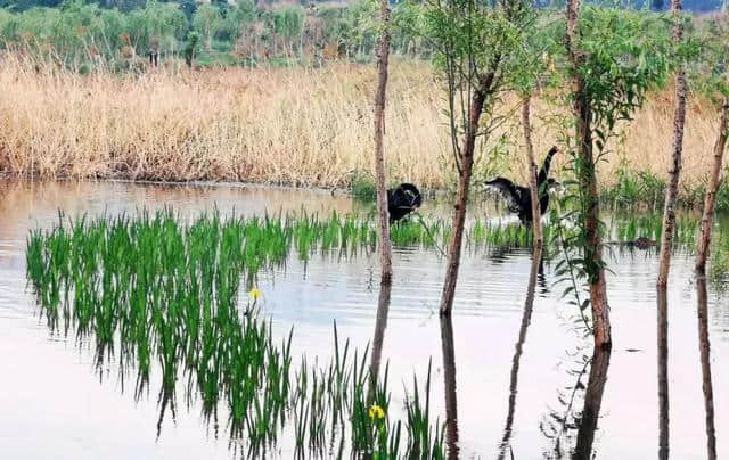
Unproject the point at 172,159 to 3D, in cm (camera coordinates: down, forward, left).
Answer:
(-132, 2952, 363)

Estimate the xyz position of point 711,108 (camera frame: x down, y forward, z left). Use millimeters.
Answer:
(-2163, 27844, -6186)

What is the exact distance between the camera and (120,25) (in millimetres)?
66562

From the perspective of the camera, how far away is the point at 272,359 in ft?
28.5

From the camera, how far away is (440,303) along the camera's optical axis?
13453 mm

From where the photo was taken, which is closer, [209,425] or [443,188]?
[209,425]

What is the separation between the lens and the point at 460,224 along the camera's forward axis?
502 inches

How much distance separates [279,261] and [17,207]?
746 centimetres

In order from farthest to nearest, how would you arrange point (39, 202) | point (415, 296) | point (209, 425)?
1. point (39, 202)
2. point (415, 296)
3. point (209, 425)

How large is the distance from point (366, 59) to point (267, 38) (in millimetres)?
4762

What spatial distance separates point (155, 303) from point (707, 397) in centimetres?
372

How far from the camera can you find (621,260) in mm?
17969

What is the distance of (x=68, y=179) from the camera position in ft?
92.8

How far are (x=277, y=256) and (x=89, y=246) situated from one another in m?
2.74

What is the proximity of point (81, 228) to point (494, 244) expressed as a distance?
600 centimetres

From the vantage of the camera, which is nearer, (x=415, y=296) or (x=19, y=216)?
(x=415, y=296)

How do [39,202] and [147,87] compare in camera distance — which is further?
[147,87]

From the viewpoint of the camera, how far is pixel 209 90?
32.1m

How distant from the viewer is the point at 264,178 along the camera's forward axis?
29141 mm

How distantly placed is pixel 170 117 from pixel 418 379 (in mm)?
19119

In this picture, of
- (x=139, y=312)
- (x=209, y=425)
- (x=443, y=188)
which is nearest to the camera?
(x=209, y=425)

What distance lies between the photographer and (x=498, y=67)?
41.8ft

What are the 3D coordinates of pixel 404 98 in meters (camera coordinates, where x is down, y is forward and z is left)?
(-2.55, 30.27, -0.78)
